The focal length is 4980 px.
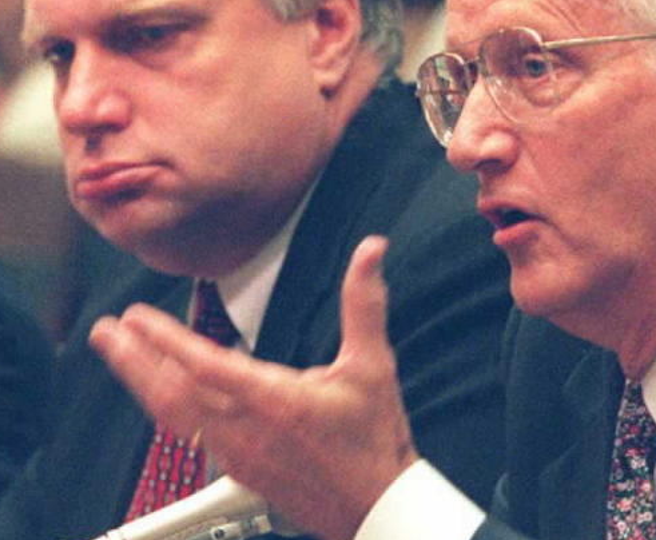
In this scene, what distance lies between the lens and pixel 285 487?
370 cm

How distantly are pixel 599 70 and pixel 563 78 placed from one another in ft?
0.11

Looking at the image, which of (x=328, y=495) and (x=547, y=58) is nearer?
(x=328, y=495)

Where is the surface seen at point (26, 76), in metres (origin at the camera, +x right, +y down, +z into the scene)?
(-0.73, -0.47, 12.05)

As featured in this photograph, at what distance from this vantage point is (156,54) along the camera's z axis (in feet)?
18.9

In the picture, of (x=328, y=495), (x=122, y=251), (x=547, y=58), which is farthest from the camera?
(x=122, y=251)

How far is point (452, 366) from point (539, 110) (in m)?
0.88

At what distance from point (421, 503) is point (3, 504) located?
8.52 feet

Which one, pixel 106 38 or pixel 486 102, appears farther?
pixel 106 38

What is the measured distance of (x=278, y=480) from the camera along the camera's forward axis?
3691 mm

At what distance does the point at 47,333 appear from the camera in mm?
7376

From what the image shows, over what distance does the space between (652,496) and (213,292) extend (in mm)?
1471

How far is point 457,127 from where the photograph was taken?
4.68m

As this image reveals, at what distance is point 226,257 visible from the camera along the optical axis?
5907mm

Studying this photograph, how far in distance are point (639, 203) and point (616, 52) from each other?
0.14m

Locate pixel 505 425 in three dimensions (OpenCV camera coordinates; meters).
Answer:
(0.19, 0.16, 5.20)

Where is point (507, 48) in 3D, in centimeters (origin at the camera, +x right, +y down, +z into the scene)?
(16, -20, 458)

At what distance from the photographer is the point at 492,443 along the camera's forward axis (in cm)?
535

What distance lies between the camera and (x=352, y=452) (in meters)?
3.67

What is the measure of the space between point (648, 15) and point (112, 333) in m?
0.99

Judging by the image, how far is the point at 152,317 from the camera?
3645 mm

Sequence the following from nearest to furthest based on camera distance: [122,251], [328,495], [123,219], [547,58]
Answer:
[328,495], [547,58], [123,219], [122,251]

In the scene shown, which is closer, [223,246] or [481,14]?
[481,14]
